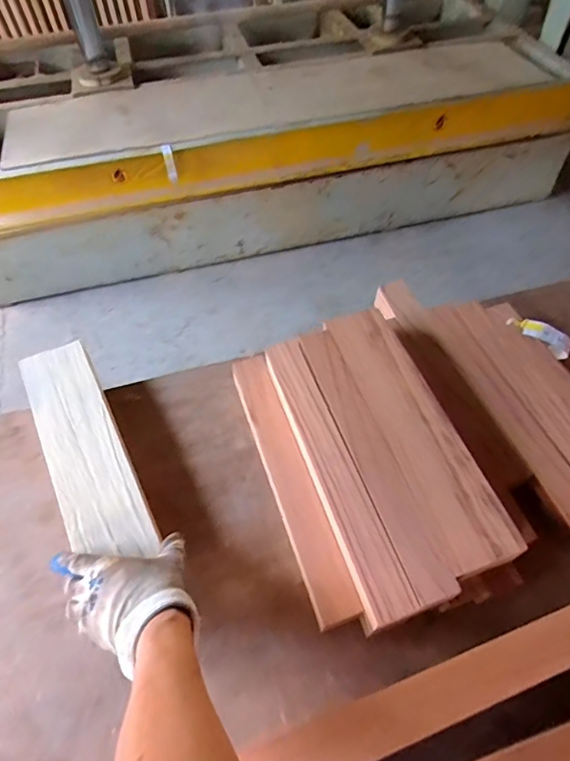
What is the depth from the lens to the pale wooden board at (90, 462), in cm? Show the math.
Edge pixels: (41, 352), (120, 555)
Actual size parallel to the image plane: about 29.6 cm
Size in pixels = sqrt((120 - 41)^2 + (555 - 352)^2) = 218 px
Focal length: about 480 px
Depth = focal length * actual size / size in pixels = 480 * 29.6 / 218 = 65.2 cm
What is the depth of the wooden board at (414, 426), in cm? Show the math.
Edge pixels: (343, 317), (496, 567)
Actual size parallel to the image plane: about 36.6 cm
Size in pixels = sqrt((496 - 343)^2 + (567 - 317)^2) = 293 px
Depth = focal length * actual size / size in pixels = 480 * 36.6 / 293 = 60.0 cm
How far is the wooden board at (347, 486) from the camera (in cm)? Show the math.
Edge pixels: (286, 342), (393, 624)
Actual size parallel to the image plane: about 36.6 cm
Size in pixels = sqrt((393 - 286)^2 + (624 - 342)^2) = 302 px
Depth = focal length * actual size / size in pixels = 480 * 36.6 / 302 = 58.2 cm
